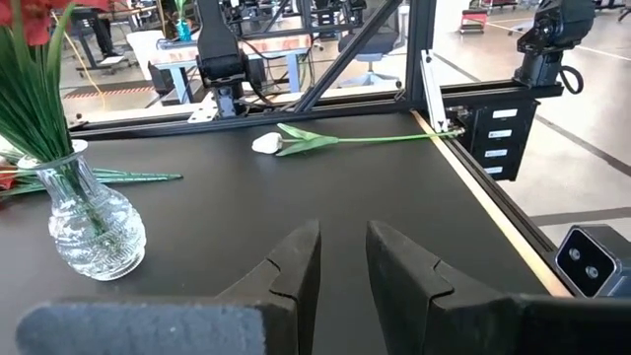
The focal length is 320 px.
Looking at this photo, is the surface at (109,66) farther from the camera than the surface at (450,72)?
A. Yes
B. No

A.

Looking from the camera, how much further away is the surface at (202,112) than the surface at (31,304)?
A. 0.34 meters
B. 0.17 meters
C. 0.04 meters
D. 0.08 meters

A.

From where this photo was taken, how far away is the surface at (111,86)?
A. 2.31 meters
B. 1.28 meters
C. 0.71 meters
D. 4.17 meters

D.

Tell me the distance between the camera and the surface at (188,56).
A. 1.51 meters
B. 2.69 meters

A.

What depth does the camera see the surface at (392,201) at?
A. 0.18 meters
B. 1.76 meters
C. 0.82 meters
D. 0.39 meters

D.

